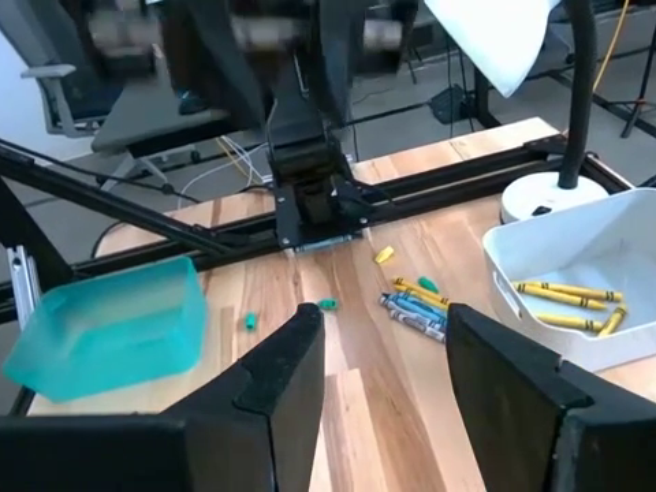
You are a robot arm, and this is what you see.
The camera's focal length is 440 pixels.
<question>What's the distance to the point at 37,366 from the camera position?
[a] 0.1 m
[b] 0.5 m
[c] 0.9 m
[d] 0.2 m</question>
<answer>b</answer>
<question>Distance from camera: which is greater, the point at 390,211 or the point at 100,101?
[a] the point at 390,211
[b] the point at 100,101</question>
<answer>b</answer>
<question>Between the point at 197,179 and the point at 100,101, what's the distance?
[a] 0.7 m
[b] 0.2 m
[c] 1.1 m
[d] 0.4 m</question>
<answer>a</answer>
